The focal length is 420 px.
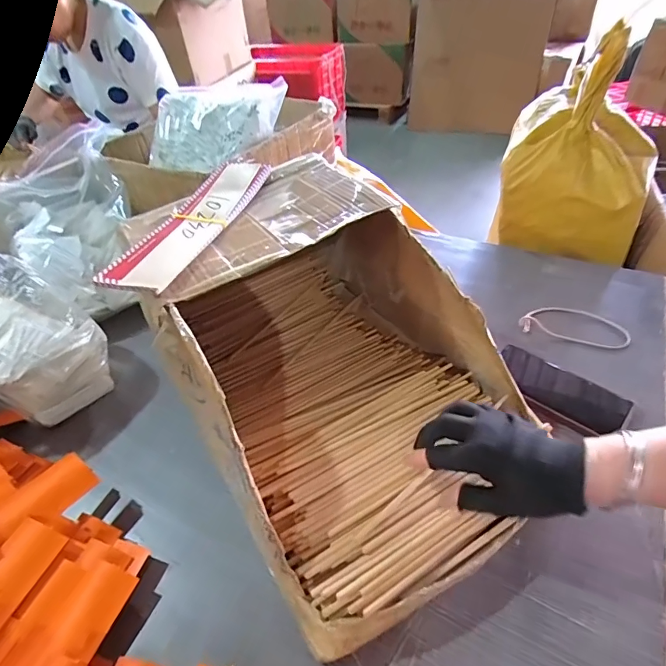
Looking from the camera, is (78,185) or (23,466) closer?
(23,466)

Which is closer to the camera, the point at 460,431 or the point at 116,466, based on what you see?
the point at 460,431

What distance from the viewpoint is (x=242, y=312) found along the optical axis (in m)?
0.619

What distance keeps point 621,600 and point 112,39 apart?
150.7 cm

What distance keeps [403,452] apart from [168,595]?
265 mm

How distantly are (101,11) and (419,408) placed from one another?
1.311 metres

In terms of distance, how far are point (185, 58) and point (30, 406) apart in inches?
69.57

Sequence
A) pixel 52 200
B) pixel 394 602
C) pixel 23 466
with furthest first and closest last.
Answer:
pixel 52 200
pixel 23 466
pixel 394 602

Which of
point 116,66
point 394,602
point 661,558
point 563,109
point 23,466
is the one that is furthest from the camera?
point 116,66

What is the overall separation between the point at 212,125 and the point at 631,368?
0.782 m

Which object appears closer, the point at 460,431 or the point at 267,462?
the point at 460,431

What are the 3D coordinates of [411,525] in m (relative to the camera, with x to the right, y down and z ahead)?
(0.070, 0.171, 0.371)

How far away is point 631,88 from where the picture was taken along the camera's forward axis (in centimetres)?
134.8

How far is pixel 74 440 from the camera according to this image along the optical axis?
53.3 centimetres

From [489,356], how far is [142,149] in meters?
0.764

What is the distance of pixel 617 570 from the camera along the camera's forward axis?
0.389 m

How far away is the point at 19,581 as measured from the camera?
0.368m

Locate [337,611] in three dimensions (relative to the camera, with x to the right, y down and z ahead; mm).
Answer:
(4, 223, 335)

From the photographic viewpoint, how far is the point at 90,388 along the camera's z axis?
22.43 inches

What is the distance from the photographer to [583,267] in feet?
2.366

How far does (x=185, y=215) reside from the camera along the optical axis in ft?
1.646

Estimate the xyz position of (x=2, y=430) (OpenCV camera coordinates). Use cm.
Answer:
(-44.2, 13.0, 55.7)

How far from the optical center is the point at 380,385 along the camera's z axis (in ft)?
1.664
